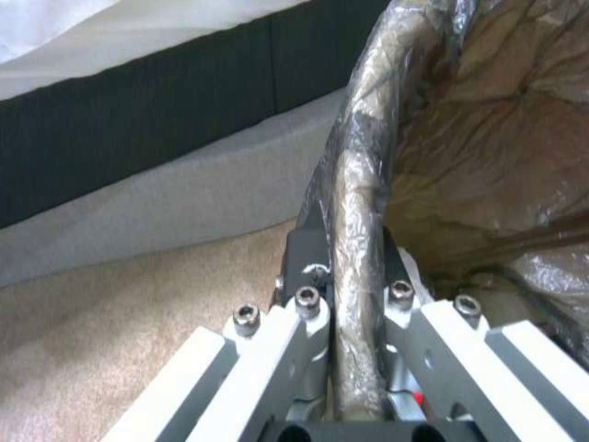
<question>Which is the more faraway one, the point at (199, 108) or the point at (67, 102)? Tell me briefly.</question>
<answer>The point at (199, 108), it's more distant.</answer>
<question>Any idea how far the point at (199, 108) is from the point at (161, 51)? Tell me briefly.</question>
<answer>roughly 7.7 cm</answer>
<question>checking depth order, the point at (122, 92) or the point at (130, 315) nearer the camera? Tell me briefly.</question>
<answer>It looks like the point at (122, 92) is nearer.</answer>
<question>How far into the scene is the point at (181, 131), counting from the camera? Tell me briefly.</question>
<answer>41.9 cm from the camera.</answer>
<question>So is the point at (161, 51) further from the camera than 17 cm, would you say? (Y/N)</question>
<answer>Y</answer>
